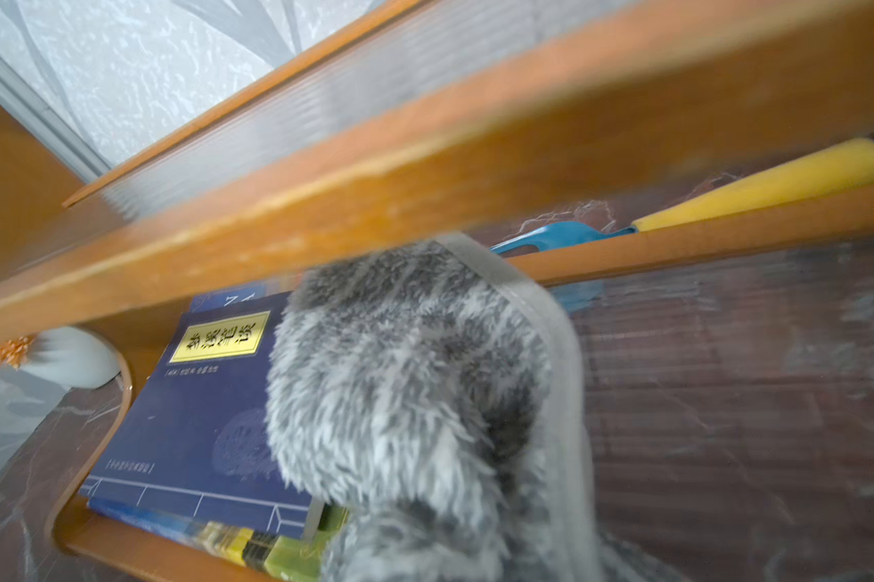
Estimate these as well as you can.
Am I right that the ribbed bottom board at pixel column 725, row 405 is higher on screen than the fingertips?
yes
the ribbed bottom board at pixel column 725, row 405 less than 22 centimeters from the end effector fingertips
yes
